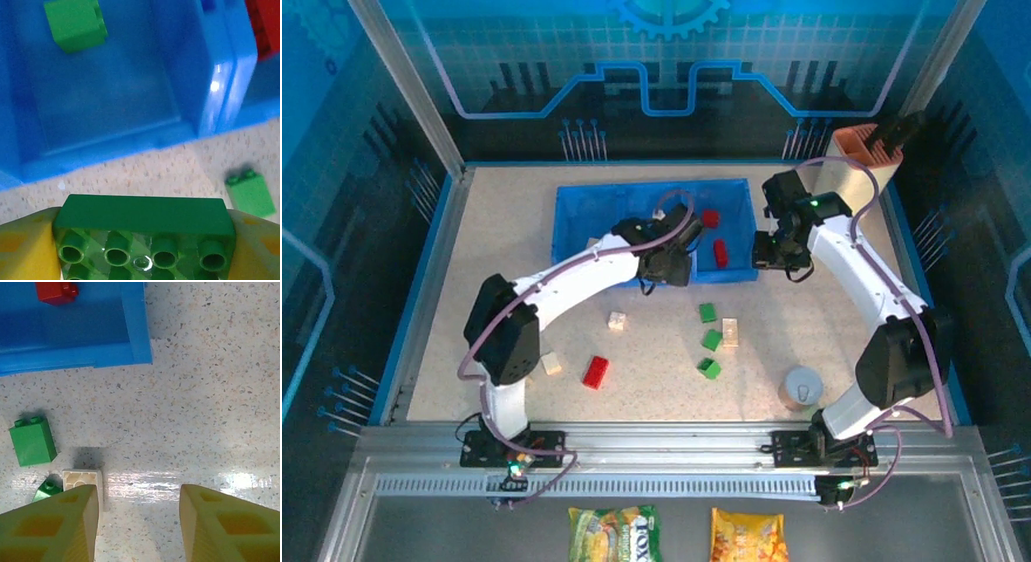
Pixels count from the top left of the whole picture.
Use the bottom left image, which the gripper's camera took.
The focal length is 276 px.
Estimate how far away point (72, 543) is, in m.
0.060
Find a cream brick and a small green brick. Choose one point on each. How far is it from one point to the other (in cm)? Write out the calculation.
Cream brick: at (81, 479), depth ≈ 24.3 cm
Small green brick: at (33, 441), depth ≈ 24.8 cm
Gap across the image ≈ 5.5 cm
Depth gap = 24.8 - 24.3 = 0.5 cm
Total distance = √(gap across the image² + depth gap²) = √(5.5² + 0.5²) = 5.5 cm
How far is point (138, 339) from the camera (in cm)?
16.2
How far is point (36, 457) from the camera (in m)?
0.250
